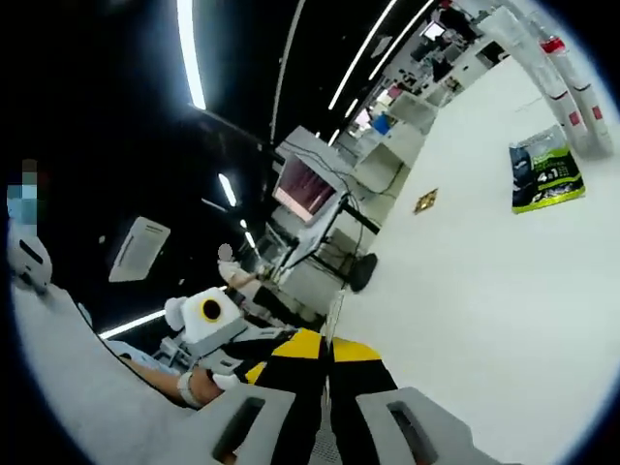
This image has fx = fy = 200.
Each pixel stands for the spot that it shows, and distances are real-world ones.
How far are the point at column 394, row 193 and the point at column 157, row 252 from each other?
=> The distance is about 365.9 centimeters.
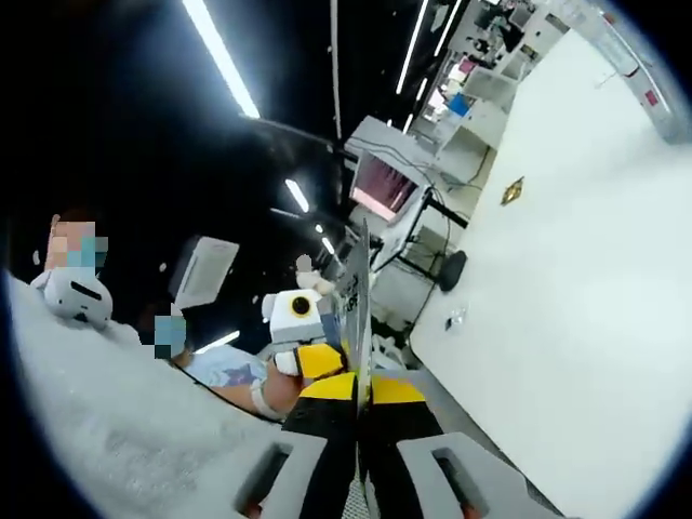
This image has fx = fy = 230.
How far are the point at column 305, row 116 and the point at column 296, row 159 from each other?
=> The distance is about 289.4 centimeters.
